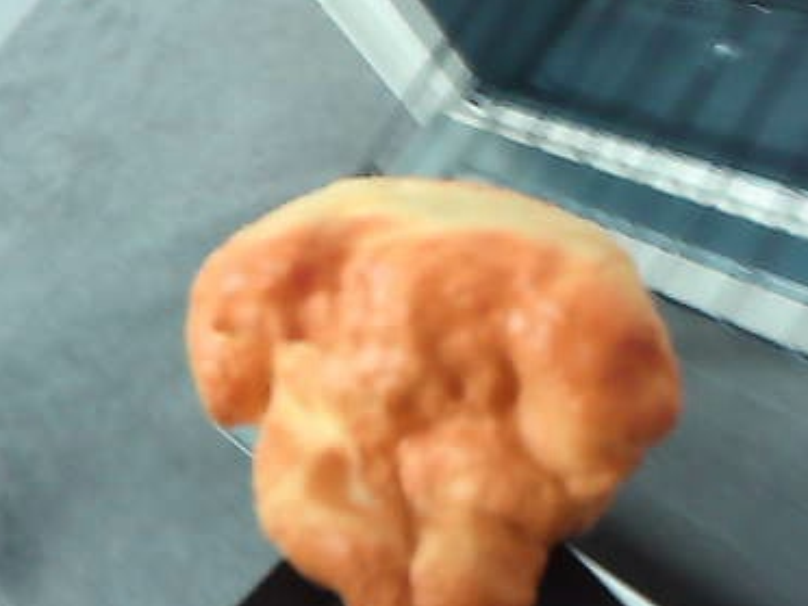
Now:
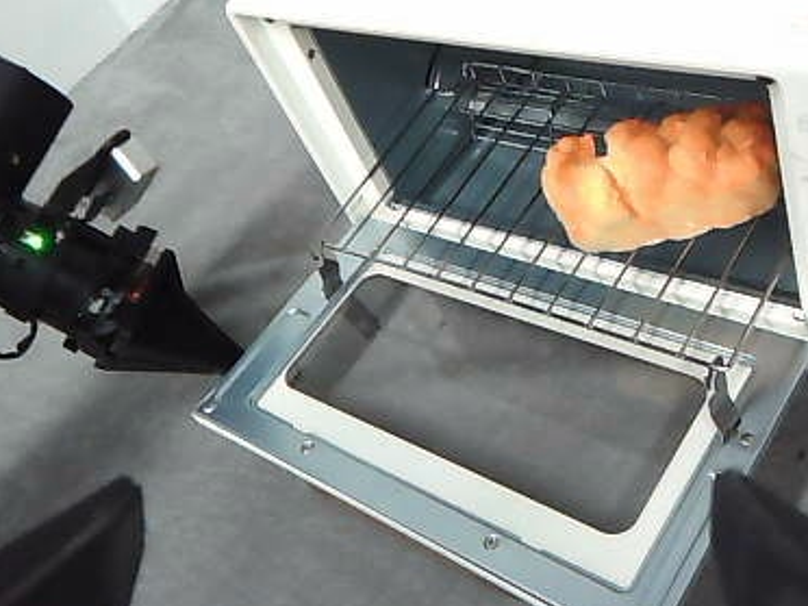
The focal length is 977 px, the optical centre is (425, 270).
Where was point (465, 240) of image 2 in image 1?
[586, 156]
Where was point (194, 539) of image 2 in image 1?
[228, 579]
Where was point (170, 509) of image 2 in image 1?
[200, 530]
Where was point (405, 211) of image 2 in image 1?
[491, 107]
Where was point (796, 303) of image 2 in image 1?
out of view
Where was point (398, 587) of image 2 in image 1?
out of view
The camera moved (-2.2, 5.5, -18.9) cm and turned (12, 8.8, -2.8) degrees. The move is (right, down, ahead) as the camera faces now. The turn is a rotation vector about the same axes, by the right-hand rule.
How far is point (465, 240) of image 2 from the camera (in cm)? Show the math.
Match in image 1: (586, 156)
Lens distortion: small
With the camera's turn undone = (586, 156) rotated by (-12, -8.8, 2.8) degrees = (434, 366)
Disparity in y = 366 - 240 = 126 px
Pixels from centre = 366 - 270 = 96 px
Depth = (focal length · move down - pixels from centre · move ahead) / disparity = (977 · 5.5 - 96 · (-18.9)) / 126 = (5373.5 - (-1814.4)) / 126 = 7187.9 / 126 = 57.0 cm
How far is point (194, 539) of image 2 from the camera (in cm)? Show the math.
Match in image 1: (228, 579)
Lens distortion: small
With the camera's turn undone = (228, 579) rotated by (-12, -8.8, 2.8) degrees = (14, 831)
Disparity in y = 831 - 539 = 292 px
Pixels from centre = 831 - 270 = 561 px
Depth = (focal length · move down - pixels from centre · move ahead) / disparity = (977 · 5.5 - 561 · (-18.9)) / 292 = (5373.5 - (-10602.9)) / 292 = 15976.4 / 292 = 54.7 cm
